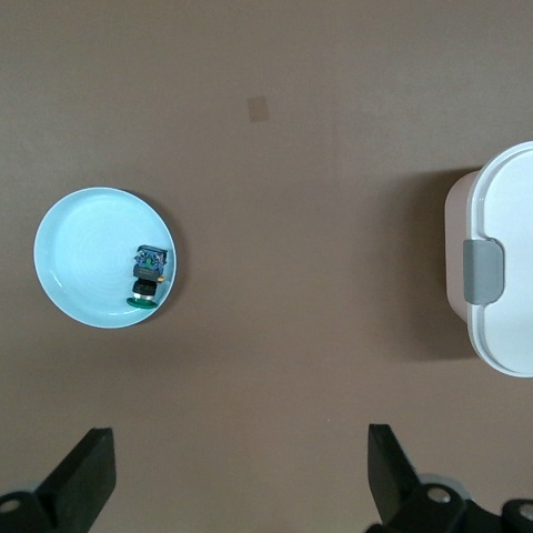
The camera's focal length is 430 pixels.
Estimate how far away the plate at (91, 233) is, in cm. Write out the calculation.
Real span ≈ 18.4 cm
Edges: (34, 257), (174, 257)
Apparent span = 174 - 34 = 140 px
Depth = focal length * real span / apparent span = 430 * 18.4 / 140 = 56.5 cm
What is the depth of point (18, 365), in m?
0.603
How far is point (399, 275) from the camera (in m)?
0.575
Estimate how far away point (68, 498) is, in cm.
11.6
